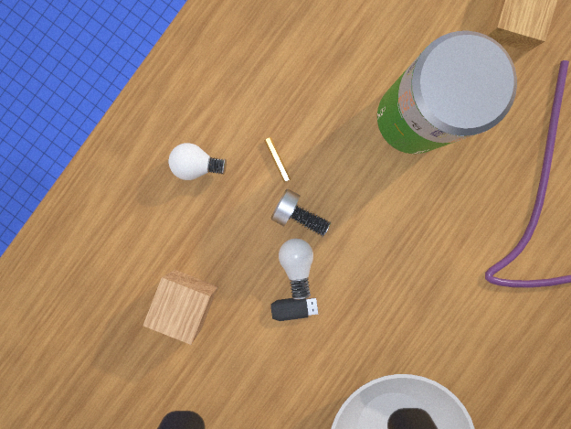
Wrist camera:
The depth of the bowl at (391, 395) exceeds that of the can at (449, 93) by 12.6 cm.
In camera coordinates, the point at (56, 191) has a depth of 40.6 cm.
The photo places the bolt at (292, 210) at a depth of 37.4 cm.
